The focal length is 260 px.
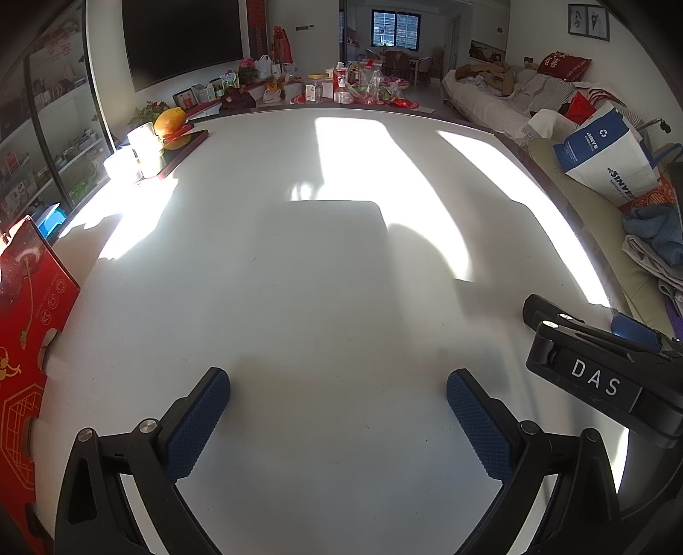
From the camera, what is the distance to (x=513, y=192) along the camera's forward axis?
0.726 feet

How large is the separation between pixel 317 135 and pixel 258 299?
9.93 inches

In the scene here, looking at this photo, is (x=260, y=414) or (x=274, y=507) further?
(x=260, y=414)

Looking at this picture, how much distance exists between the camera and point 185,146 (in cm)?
27.7

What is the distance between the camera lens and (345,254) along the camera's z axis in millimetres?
159

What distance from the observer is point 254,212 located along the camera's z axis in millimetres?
186

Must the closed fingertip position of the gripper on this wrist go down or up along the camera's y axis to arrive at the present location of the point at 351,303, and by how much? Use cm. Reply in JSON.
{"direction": "up", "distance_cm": 3.0}

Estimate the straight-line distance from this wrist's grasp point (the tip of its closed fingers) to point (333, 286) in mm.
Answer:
42

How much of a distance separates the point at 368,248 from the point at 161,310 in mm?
135

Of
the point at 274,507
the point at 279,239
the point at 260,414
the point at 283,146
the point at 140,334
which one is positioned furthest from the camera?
the point at 283,146

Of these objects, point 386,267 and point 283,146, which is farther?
point 283,146

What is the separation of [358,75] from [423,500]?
60.70 inches

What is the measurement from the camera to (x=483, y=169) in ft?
0.815

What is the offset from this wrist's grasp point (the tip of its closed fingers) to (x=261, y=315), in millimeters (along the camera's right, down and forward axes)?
(-39, -24, 3)

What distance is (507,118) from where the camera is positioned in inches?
41.96

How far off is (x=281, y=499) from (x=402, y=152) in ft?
1.033

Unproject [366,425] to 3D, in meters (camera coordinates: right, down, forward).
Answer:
(0.012, 0.055, 0.100)

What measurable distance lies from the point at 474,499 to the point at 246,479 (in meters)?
0.098

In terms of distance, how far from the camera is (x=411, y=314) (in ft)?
0.436

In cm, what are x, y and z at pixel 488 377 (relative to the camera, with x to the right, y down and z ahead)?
(7.5, 4.1, 11.0)

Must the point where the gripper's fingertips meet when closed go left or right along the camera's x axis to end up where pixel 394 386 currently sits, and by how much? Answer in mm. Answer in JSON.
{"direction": "right", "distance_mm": 26}

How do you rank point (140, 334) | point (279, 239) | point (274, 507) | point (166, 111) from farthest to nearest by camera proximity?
point (166, 111) > point (279, 239) > point (140, 334) > point (274, 507)

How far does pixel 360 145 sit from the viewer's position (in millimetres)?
267

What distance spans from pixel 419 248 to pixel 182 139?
394 mm

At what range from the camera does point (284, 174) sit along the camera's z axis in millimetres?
222

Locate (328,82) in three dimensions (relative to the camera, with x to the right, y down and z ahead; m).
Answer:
(-0.047, -1.085, 1.013)
